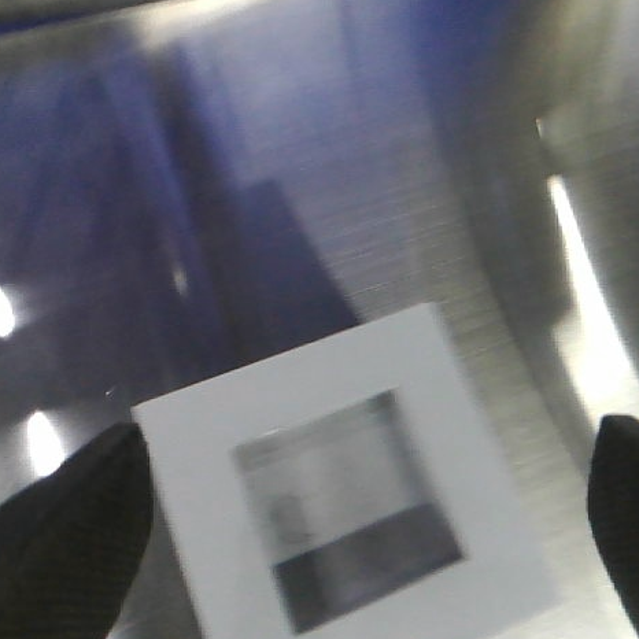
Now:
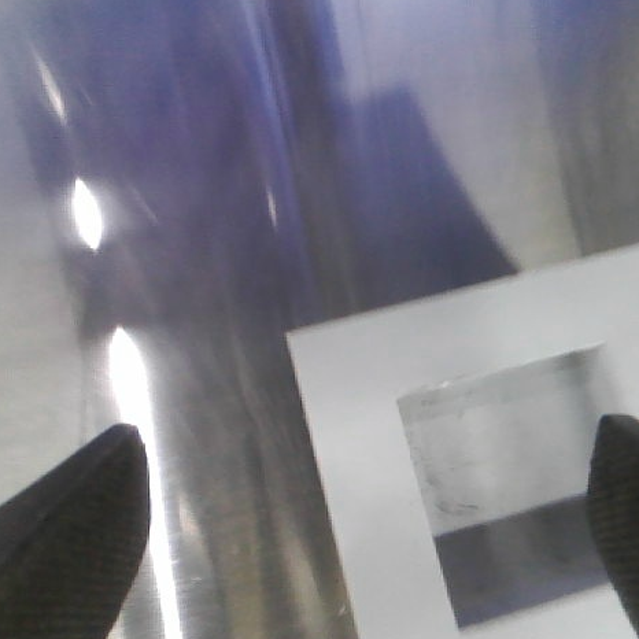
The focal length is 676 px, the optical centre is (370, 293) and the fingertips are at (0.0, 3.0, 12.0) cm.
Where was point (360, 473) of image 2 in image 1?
[204, 518]
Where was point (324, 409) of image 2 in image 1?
[172, 465]
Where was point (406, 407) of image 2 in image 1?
[244, 455]
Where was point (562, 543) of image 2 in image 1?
[383, 556]
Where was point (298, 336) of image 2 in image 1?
[147, 406]
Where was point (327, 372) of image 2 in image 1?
[172, 433]
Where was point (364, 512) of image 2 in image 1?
[210, 551]
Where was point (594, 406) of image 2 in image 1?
[401, 439]
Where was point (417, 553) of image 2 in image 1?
[257, 581]
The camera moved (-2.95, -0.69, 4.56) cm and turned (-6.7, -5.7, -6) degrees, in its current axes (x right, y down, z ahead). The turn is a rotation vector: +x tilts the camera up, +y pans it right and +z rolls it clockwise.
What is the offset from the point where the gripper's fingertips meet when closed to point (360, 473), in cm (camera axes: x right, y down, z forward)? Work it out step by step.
Match in image 1: (204, 518)
Lens distortion: small
Without the rotation = (204, 518) rotated by (6.7, 5.7, 6) degrees = (260, 416)
Shift in x = 260 - 360 = -100 px
Pixels from centre = 260 - 370 = -110 px
Depth = (focal length × move right - pixels from centre × move ahead) / shift = (676 × (-2.95) - (-110) × 4.56) / (-100) = (-1994.2 - (-501.6)) / (-100) = -1492.6 / (-100) = 14.9 cm
Right of the camera = (x - centre x) × depth / focal length = (360 - 370) × 14.9 / 676 = -0.2 cm
Down from the camera = (y - centre y) × depth / focal length = (473 - 293) × 14.9 / 676 = 4.0 cm
Offset = (right, down, depth) - fingertips = (-0.2, 4.0, 14.9) - (0.0, 3.0, 12.0) = (-0.2, 1.0, 2.9) cm
Between the fingers? no
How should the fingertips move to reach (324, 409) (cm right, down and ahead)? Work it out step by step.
Match in image 1: (172, 465)
Lens distortion: small
Without the rotation = (172, 465) rotated by (6.7, 5.7, 6) degrees = (234, 363)
Shift in x = 234 - 324 = -90 px
Pixels from centre = 234 - 370 = -136 px
Depth = (focal length × move right - pixels from centre × move ahead) / shift = (676 × (-2.95) - (-136) × 4.56) / (-90) = (-1994.2 - (-620.16)) / (-90) = -1374.04 / (-90) = 15.3 cm
Right of the camera = (x - centre x) × depth / focal length = (324 - 370) × 15.3 / 676 = -1.0 cm
Down from the camera = (y - centre y) × depth / focal length = (409 - 293) × 15.3 / 676 = 2.6 cm
Offset = (right, down, depth) - fingertips = (-1.0, 2.6, 15.3) - (0.0, 3.0, 12.0) = (-1.0, -0.4, 3.3) cm
Between the fingers? no
